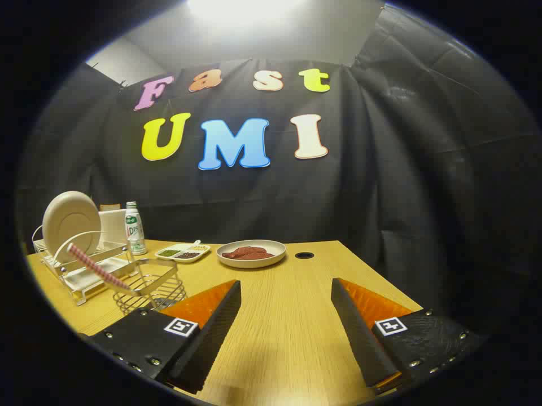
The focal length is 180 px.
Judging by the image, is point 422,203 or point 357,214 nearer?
point 422,203

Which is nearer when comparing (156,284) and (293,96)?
(156,284)

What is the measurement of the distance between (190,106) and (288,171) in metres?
0.726

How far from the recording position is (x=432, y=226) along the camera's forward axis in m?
0.488

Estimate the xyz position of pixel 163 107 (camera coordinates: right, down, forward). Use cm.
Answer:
(-67.9, -67.6, 84.5)

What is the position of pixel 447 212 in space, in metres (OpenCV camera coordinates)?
(0.606, 0.031, 0.420)

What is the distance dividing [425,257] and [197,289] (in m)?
0.759

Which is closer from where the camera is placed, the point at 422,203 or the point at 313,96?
the point at 422,203

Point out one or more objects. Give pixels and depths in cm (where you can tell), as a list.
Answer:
- wire basket (151, 290)
- beige plate (71, 224)
- small bottle (134, 229): 47.8 cm
- pink striped handle (95, 267)
- wooden table (284, 327): 17.8 cm

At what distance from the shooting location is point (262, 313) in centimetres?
21.6

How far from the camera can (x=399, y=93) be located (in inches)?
21.79

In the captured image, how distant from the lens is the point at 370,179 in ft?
2.611

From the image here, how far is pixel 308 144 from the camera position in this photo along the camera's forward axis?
2.801 ft

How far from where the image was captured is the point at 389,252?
2.167 feet

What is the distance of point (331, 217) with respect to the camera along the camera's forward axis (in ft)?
2.631

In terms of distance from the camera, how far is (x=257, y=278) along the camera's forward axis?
0.355 metres

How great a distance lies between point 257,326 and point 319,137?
90.9cm

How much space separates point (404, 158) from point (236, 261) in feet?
2.585
